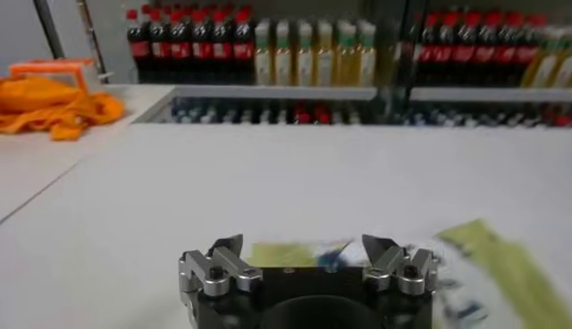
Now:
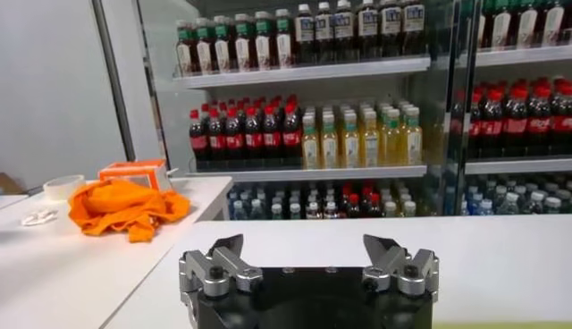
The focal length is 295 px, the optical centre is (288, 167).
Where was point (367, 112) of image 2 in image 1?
[324, 27]
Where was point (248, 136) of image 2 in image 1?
[195, 45]
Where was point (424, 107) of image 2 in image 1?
[381, 28]
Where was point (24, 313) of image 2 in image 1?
out of view
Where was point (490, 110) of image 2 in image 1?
[442, 35]
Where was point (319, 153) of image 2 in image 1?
[272, 69]
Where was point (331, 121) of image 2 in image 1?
[285, 34]
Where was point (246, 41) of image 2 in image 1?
out of view
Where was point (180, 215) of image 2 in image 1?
[113, 116]
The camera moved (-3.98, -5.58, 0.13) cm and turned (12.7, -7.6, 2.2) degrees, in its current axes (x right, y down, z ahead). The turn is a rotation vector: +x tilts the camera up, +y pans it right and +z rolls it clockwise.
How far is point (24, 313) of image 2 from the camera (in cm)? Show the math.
In image 1: out of view, so can't triangulate
Depth ≈ 39.7 cm
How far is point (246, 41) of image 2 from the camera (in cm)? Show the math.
In image 1: out of view, so can't triangulate
Depth ≈ 101.1 cm
